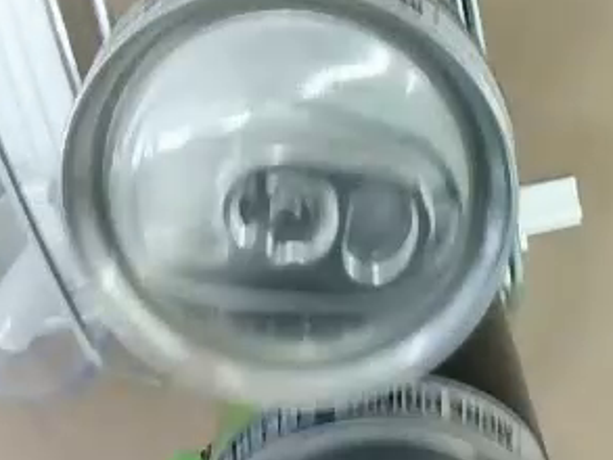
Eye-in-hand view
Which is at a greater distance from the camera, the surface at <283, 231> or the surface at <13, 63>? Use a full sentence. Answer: Ranking the surface at <283, 231> and the surface at <13, 63> by depth, the farther comes out as the surface at <13, 63>.
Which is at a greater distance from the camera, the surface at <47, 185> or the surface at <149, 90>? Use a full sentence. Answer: Ranking the surface at <47, 185> and the surface at <149, 90> by depth, the farther comes out as the surface at <47, 185>.
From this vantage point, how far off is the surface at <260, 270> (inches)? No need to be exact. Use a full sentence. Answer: The camera is separated from the surface at <260, 270> by 4 in.
